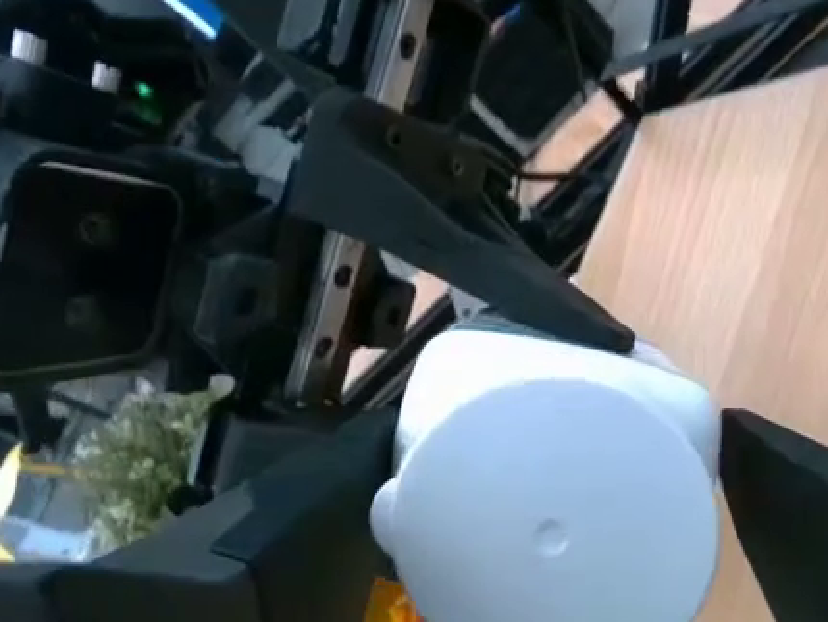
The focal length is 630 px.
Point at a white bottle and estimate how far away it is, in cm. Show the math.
Location: (545, 515)
Opposite edges: (393, 478), (718, 534)
Apparent size = sqrt((718 - 393)**2 + (534 - 478)**2) = 330 px
Actual size ~ 3.8 cm
Depth = focal length * actual size / apparent size = 630 * 3.8 / 330 = 7.3 cm
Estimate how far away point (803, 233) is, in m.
0.20
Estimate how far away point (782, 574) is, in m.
0.09
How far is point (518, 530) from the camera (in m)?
0.07
